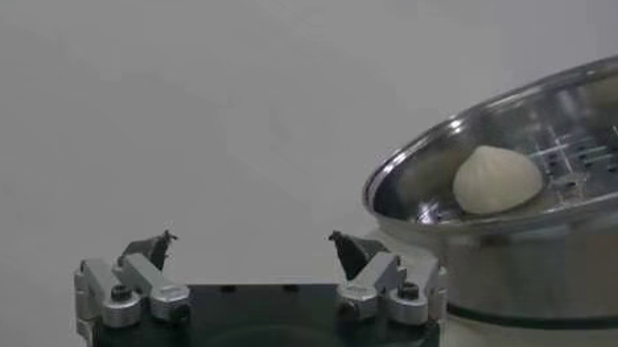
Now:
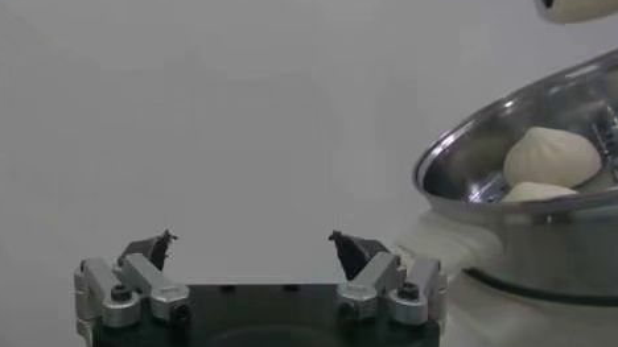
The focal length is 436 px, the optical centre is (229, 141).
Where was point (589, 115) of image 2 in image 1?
[533, 136]
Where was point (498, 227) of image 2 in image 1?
[442, 248]
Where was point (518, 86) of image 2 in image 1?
[465, 107]
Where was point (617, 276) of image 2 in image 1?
[550, 298]
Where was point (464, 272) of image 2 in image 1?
hidden
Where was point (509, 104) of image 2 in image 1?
[457, 124]
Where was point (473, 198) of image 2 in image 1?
[421, 217]
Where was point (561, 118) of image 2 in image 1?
[508, 138]
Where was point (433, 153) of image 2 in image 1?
[385, 171]
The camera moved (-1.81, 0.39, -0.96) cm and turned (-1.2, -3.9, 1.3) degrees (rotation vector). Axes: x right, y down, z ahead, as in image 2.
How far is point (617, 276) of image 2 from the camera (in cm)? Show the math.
Match in image 1: (550, 298)
Lens distortion: small
Without the rotation = (550, 298) rotated by (1.2, 3.9, -1.3) degrees = (599, 288)
Disparity in x = 599 − 617 = -18 px
Pixels from centre = 599 − 229 = 370 px
Depth = (focal length × move right − pixels from centre × move ahead) ÷ disparity = (436 × (-1.81) − 370 × (-0.96)) ÷ (-18) = (-789.16 − (-355.2)) ÷ (-18) = -433.96 ÷ (-18) = 24.1 cm
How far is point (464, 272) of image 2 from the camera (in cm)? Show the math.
Match in image 1: hidden, so can't triangulate
Depth by eye ≈ 35.5 cm
